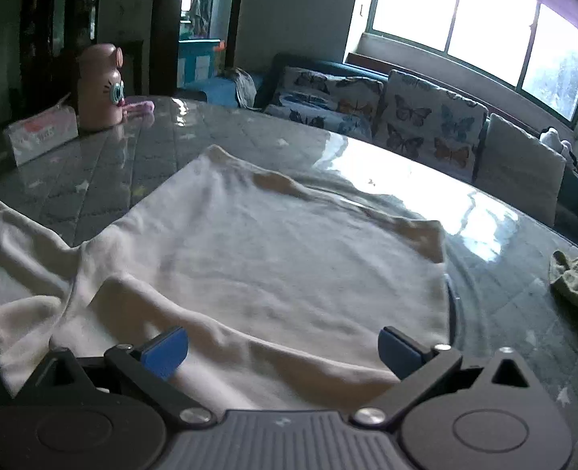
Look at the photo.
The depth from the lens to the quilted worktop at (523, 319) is 220 millimeters.
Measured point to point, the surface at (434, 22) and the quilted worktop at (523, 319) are 2667 millimeters apart.
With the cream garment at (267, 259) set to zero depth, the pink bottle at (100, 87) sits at 138 millimeters.
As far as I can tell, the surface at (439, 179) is 445 millimeters from the camera.
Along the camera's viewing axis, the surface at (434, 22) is 1804 millimeters out.
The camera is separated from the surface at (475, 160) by 1428 millimeters.
